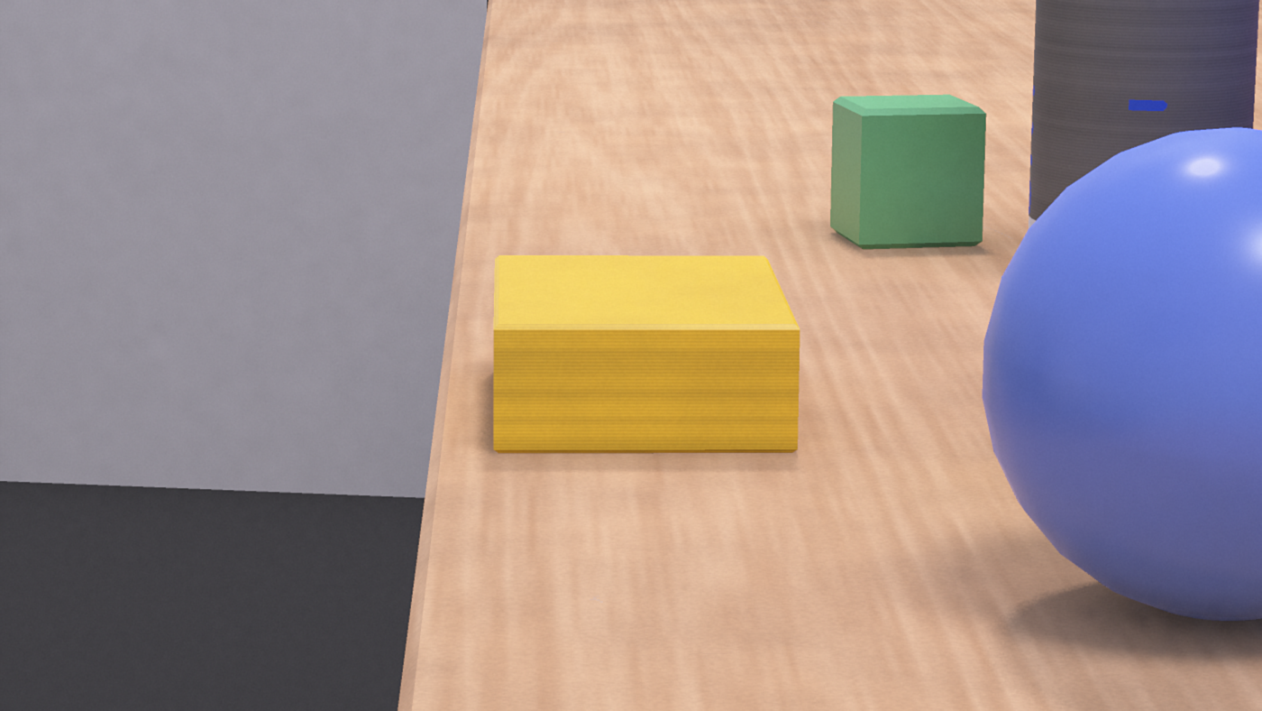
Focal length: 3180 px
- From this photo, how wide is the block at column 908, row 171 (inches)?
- 1.4 inches
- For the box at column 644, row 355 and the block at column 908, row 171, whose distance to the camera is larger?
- the block
